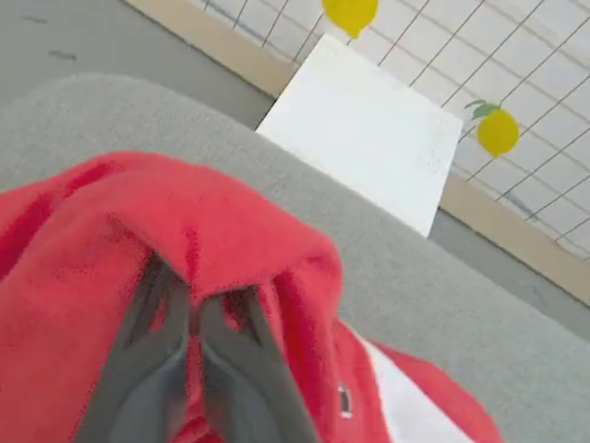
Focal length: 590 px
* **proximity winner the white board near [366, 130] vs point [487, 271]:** The white board near [366, 130].
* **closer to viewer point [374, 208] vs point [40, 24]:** Point [374, 208].
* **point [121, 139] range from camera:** 30.3 centimetres.
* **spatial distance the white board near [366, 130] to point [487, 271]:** 31.1 centimetres.
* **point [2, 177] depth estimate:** 25.8 centimetres.
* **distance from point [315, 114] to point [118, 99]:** 39.6 centimetres.
